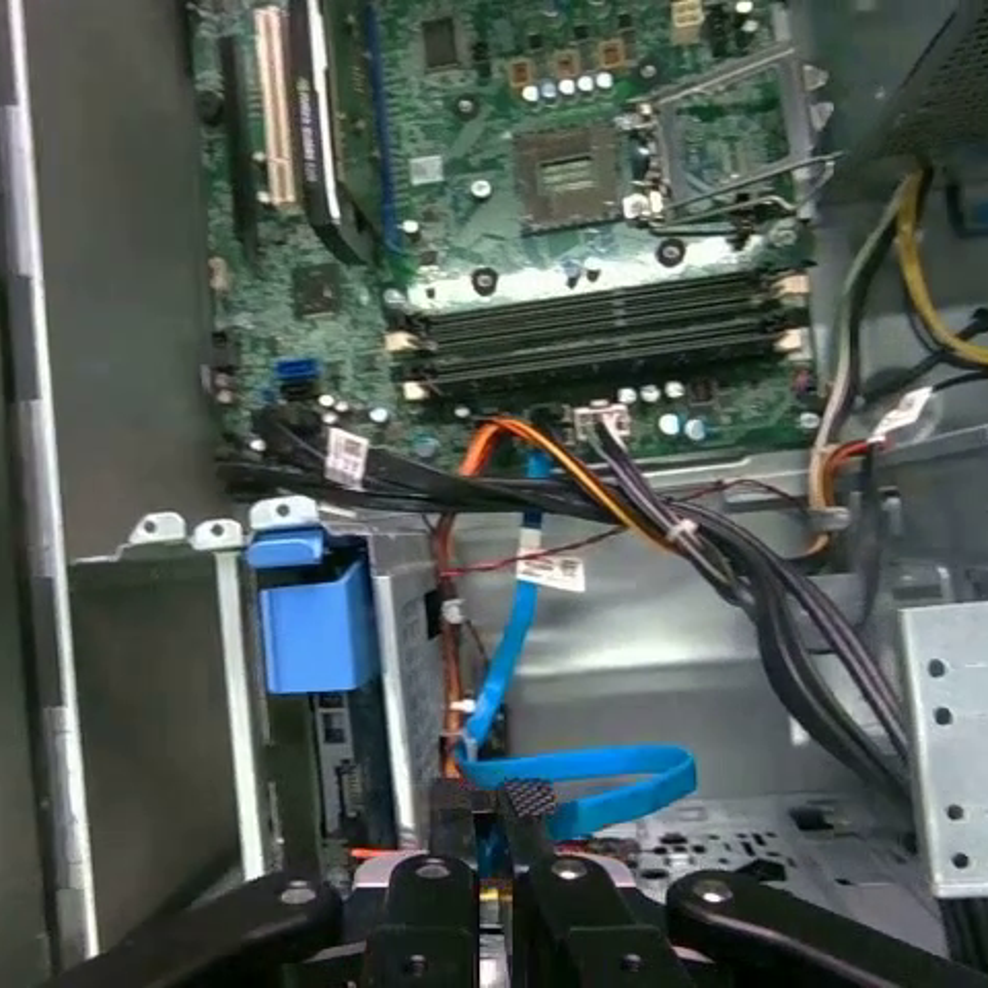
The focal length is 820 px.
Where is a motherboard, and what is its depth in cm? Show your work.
Pixel: (523, 206)
Endpoints: (210, 233), (807, 233)
Size in pixels = 807 - 210 = 597 px
Actual size ≈ 25.1 cm
Distance from the camera = focal length * actual size / size in pixels = 820 * 25.1 / 597 = 34.5 cm
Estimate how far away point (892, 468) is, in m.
0.251
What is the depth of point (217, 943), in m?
0.096
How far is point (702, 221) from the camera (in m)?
0.324
